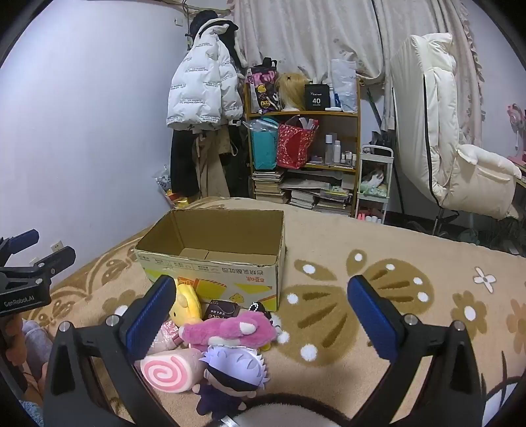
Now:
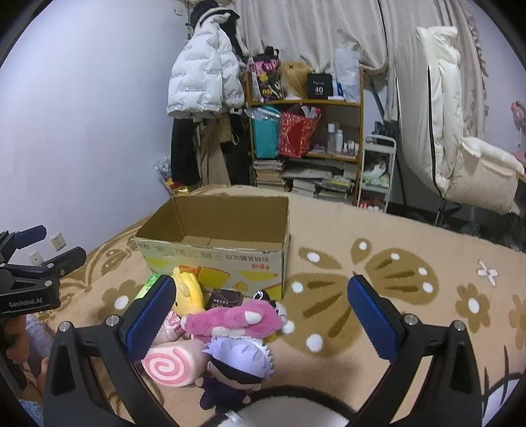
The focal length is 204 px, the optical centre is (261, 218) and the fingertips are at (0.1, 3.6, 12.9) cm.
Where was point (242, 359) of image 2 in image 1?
[237, 367]
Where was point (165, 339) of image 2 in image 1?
[164, 347]
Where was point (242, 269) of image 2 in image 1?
[238, 282]
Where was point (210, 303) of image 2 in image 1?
[207, 313]
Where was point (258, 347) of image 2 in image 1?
[253, 356]
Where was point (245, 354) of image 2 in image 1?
[240, 362]
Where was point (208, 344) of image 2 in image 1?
[204, 353]
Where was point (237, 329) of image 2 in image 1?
[233, 339]
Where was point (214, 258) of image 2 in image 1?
[211, 271]
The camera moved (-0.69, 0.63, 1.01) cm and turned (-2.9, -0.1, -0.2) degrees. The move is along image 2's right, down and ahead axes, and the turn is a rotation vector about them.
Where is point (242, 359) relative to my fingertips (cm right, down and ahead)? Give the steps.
In image 1: (237, 367)
Lens distortion: too large to triangulate
Depth by eye ≈ 18.2 cm
Right of the camera ≈ -2.1 cm
Down from the camera ≈ 15.4 cm
From the fingertips = (right, down, depth) - fingertips = (-2.1, 15.4, 18.2) - (0.1, 3.6, 12.9) = (-2.2, 11.8, 5.3) cm
Between the fingers? no
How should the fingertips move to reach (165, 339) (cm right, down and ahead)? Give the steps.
In image 1: (164, 347)
Lens distortion: too large to triangulate
Depth by eye ≈ 22.9 cm
Right of the camera ≈ -13.8 cm
Down from the camera ≈ 17.3 cm
From the fingertips = (right, down, depth) - fingertips = (-13.8, 17.3, 22.9) - (0.1, 3.6, 12.9) = (-13.9, 13.7, 10.0) cm
Between the fingers? no
